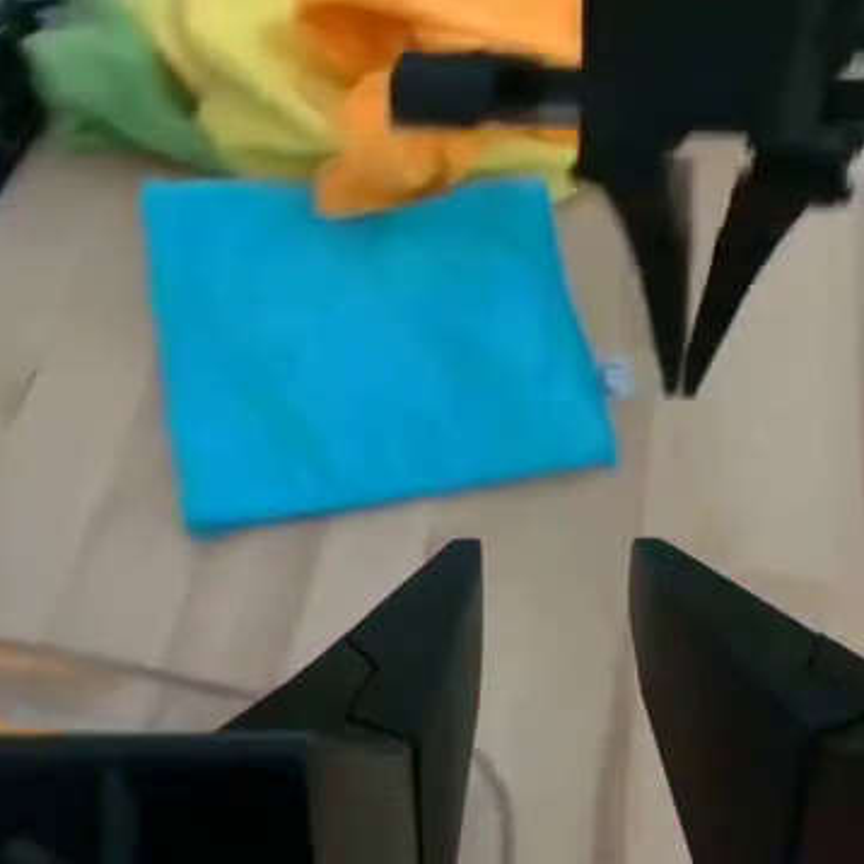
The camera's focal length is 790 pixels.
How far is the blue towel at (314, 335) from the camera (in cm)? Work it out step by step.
Physical size ~ 18.9 cm
Opposite edges: (162, 361), (565, 294)
Apparent size = sqrt((565 - 162)**2 + (361 - 294)**2) = 409 px
Distance = focal length * physical size / apparent size = 790 * 18.9 / 409 = 36.5 cm
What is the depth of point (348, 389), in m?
0.354
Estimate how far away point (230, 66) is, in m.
0.354
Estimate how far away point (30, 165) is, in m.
0.389
